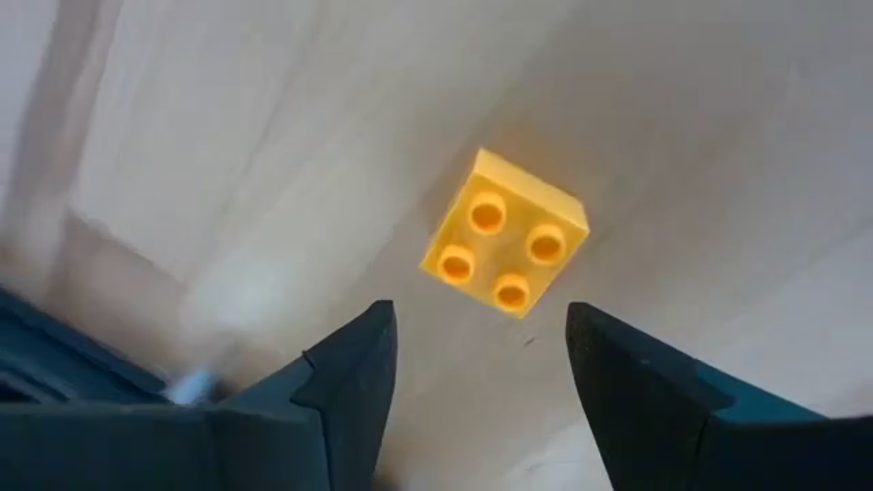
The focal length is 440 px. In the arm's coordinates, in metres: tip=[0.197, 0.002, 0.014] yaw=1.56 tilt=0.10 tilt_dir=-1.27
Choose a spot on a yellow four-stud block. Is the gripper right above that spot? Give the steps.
Yellow four-stud block: at (505, 253)
Spot straight below the gripper: (481, 305)
Offset right in the picture ~ 0.005 m
Offset up in the picture ~ 0.016 m
Picture right, in the arm's axes = (cos(yaw), sin(yaw)) = (cos(1.56), sin(1.56)) = (0.011, 1.000)
Picture up, in the arm's axes = (-sin(yaw), cos(yaw)) = (-1.000, 0.011)
Move = offset right * picture right + offset up * picture up = 0.005 * (0.011, 1.000) + 0.016 * (-1.000, 0.011) = (-0.016, 0.005) m
Goal = tip + move = (0.197, 0.002) + (-0.016, 0.005) = (0.181, 0.007) m
Distance to move = sqrt((-0.016)**2 + 0.005**2) = 0.017 m
Lined up (within 0.02 m)? 0.017 < 0.02, so yes
